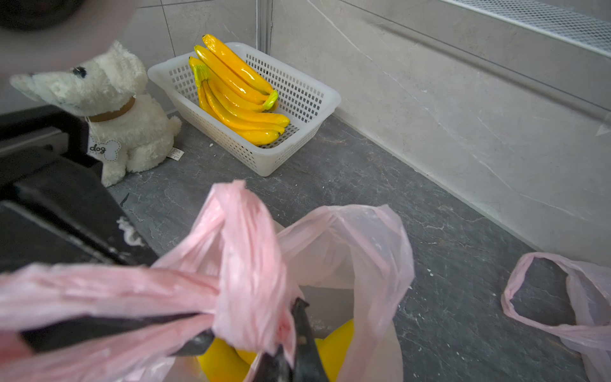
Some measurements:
Question: Of the spot at pixel (126, 243) and the spot at pixel (506, 298), which is a longer way from the camera?
[A] the spot at pixel (506, 298) [B] the spot at pixel (126, 243)
Answer: A

Question: The spot at pixel (533, 308) is how far from the camera?
[A] 0.707 meters [B] 0.353 meters [C] 1.413 meters
Answer: B

Question: Estimate the distance from the camera to the spot at pixel (480, 340).
[A] 0.317 meters [B] 0.665 meters [C] 0.072 meters [D] 0.151 meters
Answer: A

Question: Are the camera and the spot at pixel (271, 158) less than 0.2 meters apart?
[A] Yes [B] No
Answer: B

Question: What's the camera depth reading for the spot at pixel (504, 133)?
[A] 0.281 meters [B] 0.195 meters [C] 0.404 meters [D] 0.581 meters
Answer: C

Question: depth from camera for the spot at pixel (509, 49)
[A] 0.352 meters [B] 0.189 meters
Answer: A

